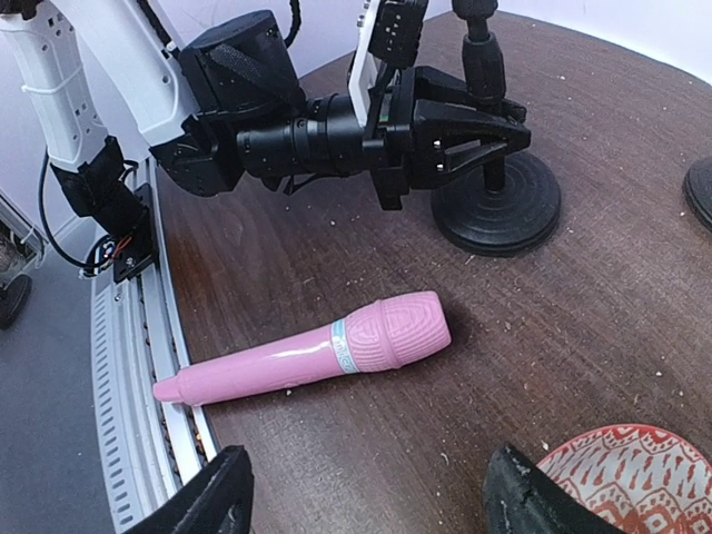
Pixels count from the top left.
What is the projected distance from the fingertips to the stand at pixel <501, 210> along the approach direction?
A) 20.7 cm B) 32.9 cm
A)
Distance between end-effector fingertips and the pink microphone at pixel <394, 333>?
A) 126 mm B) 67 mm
A)
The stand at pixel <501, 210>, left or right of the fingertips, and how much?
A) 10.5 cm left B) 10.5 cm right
B)
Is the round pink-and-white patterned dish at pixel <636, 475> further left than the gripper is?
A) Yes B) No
B)
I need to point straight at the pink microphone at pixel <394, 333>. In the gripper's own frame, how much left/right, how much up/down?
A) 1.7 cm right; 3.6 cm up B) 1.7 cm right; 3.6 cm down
B)
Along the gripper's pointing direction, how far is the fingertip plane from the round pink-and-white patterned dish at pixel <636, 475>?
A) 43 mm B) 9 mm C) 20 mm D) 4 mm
C)
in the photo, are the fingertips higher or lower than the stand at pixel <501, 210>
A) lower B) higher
A)
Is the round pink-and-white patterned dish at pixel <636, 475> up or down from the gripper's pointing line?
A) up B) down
B)
